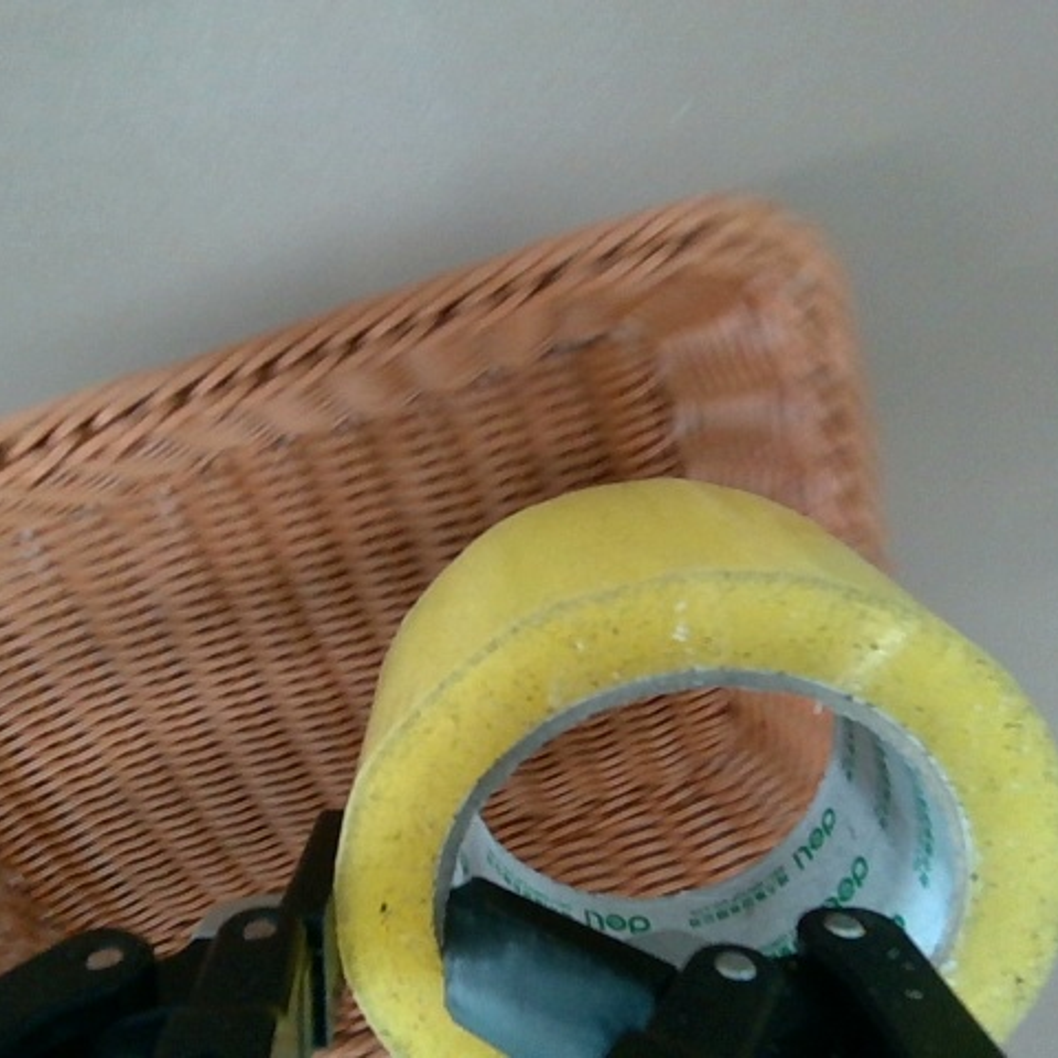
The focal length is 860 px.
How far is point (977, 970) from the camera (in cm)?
12.9
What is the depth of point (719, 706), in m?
0.305
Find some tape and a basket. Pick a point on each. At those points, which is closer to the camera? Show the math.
Tape: at (613, 596), depth ≈ 10.9 cm
Basket: at (65, 644), depth ≈ 27.7 cm
Comparison: 10.9 < 27.7
Closer to the camera: tape
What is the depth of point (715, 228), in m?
0.189
